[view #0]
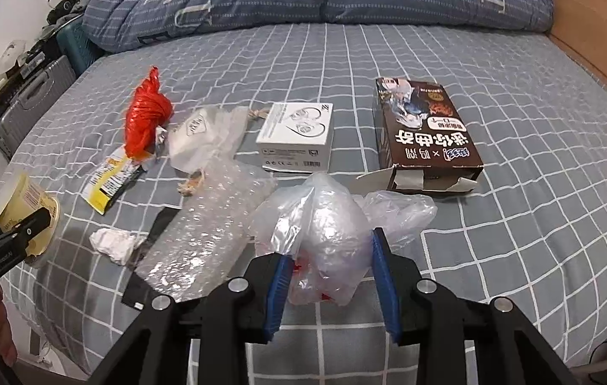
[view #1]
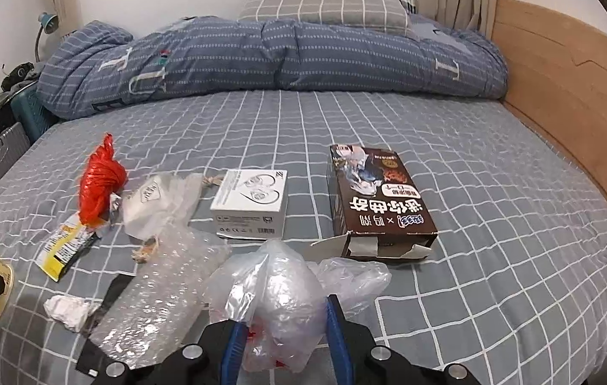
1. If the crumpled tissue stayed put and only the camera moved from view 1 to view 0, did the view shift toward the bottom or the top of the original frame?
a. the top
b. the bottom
b. the bottom
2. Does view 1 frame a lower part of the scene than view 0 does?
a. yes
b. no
b. no
